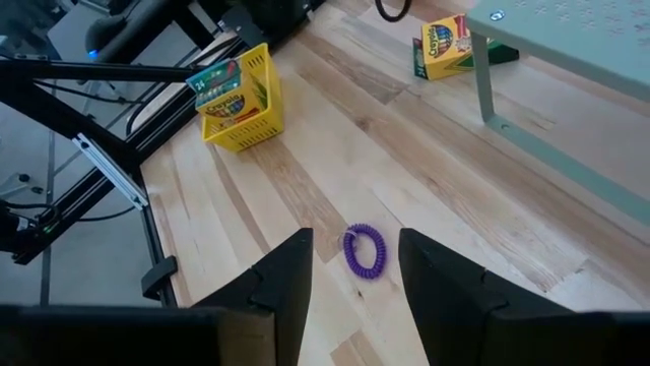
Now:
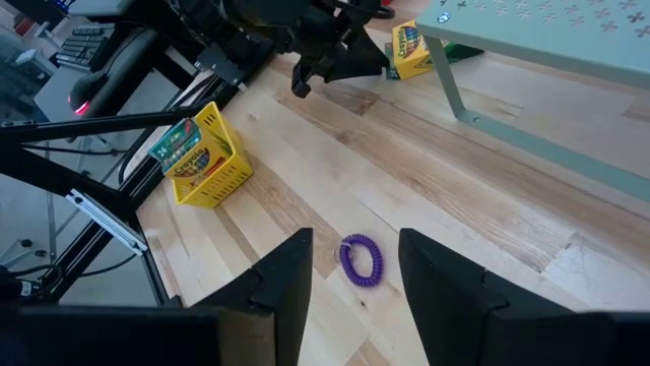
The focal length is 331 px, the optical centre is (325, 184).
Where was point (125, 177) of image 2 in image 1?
[133, 129]
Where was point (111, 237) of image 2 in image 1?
[112, 187]
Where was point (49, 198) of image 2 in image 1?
[51, 136]
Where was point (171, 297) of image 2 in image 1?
[166, 257]
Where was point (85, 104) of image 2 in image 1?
[100, 47]
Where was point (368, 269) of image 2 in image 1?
[370, 261]
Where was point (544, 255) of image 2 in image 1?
[553, 276]
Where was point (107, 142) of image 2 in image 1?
[115, 90]
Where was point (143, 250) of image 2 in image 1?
[144, 205]
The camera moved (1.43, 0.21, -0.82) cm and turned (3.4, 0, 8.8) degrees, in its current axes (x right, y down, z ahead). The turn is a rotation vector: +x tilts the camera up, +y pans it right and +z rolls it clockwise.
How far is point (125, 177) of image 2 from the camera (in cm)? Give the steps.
Match in image 1: (133, 129)
Lens distortion: small
Corrected for the turn = (133, 129) rotated by (-3.4, 0, -8.8) degrees = (129, 179)
Shift in x = 129 − 125 = 4 px, too small to triangulate
Estimated depth ≈ 67.4 cm
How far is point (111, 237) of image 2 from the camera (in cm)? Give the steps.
Match in image 1: (112, 187)
Lens distortion: small
Corrected for the turn = (112, 187) rotated by (-3.4, 0, -8.8) degrees = (115, 239)
Shift in x = 115 − 111 = 4 px, too small to triangulate
Estimated depth ≈ 60.4 cm
